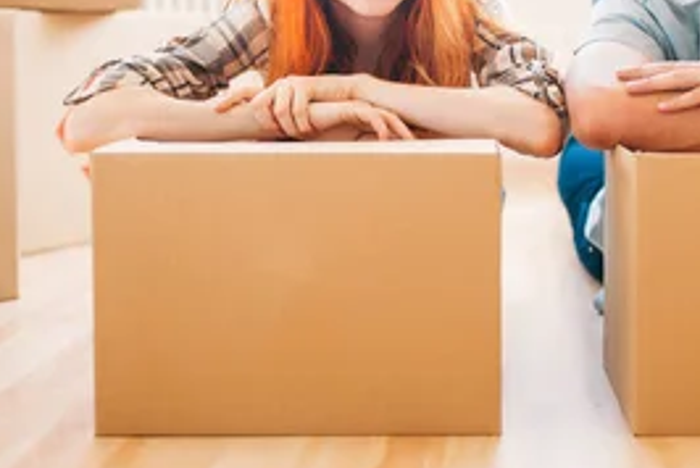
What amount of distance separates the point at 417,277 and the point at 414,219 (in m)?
0.05

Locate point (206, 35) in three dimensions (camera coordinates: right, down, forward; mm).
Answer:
(-181, -252, 1717)

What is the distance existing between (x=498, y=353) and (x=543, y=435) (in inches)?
3.5

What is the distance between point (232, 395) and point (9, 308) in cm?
75

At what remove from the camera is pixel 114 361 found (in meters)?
1.26

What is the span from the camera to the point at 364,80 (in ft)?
4.89

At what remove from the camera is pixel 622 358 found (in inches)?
51.2

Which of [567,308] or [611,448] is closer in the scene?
[611,448]

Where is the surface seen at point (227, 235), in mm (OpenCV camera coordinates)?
(-109, 0, 1232)

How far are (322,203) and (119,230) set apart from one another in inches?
7.2

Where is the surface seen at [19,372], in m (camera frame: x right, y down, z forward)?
(-0.36, 0.15, 1.54)

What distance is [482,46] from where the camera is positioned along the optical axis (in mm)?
1670

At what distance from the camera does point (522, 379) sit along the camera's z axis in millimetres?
1460

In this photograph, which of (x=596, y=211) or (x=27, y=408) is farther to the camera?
(x=596, y=211)

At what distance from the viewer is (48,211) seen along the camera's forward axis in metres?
2.45

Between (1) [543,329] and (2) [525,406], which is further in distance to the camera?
(1) [543,329]

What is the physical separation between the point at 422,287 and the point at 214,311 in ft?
0.62

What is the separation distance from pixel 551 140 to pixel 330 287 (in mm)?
390

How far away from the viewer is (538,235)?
248 centimetres

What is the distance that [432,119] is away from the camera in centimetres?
146

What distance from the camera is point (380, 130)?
1.43 metres
